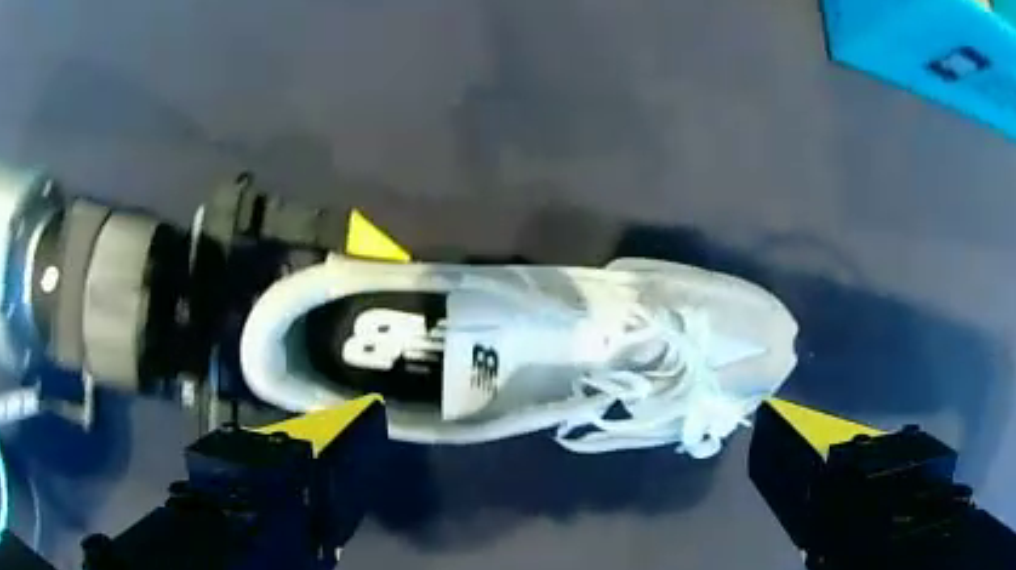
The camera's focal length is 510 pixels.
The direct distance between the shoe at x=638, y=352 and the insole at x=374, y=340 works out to 12.7 cm.
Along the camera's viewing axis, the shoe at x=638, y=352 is 22.3 cm out.
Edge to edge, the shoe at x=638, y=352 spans 7.1 cm.
